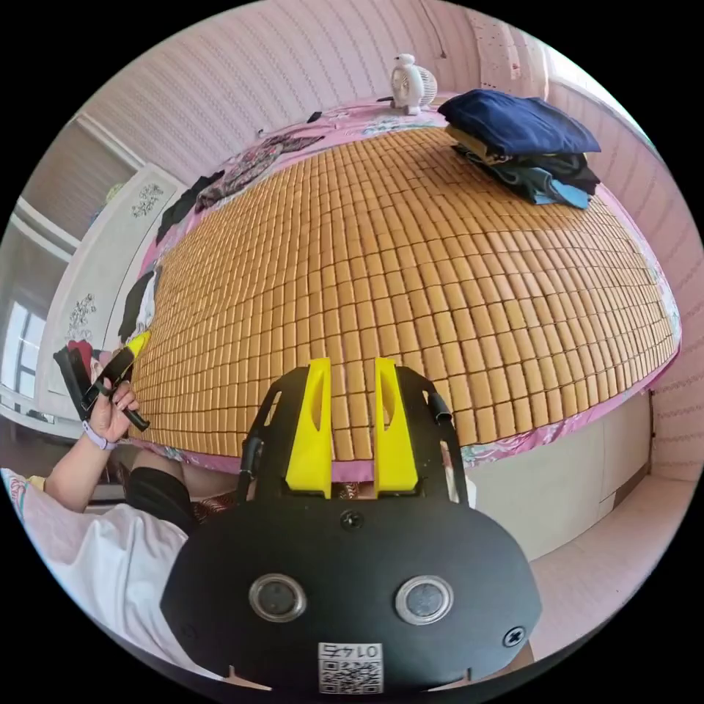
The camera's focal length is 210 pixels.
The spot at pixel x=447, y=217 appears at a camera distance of 9 in.
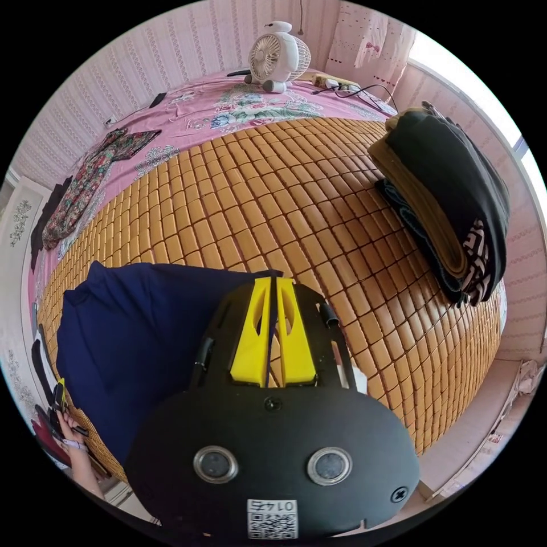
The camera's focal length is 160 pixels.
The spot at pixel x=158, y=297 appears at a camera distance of 6 in.
